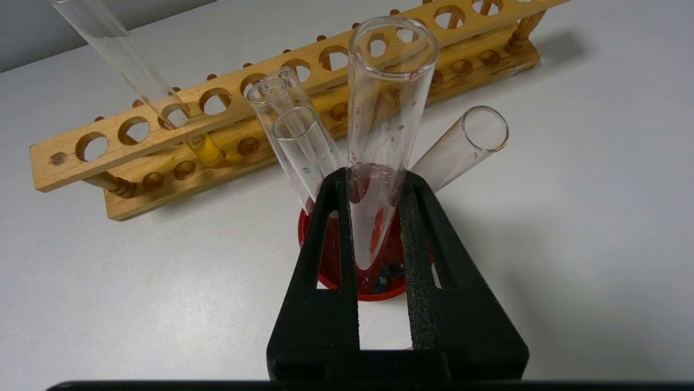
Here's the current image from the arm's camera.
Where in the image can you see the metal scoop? not visible
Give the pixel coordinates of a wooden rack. x=82, y=168
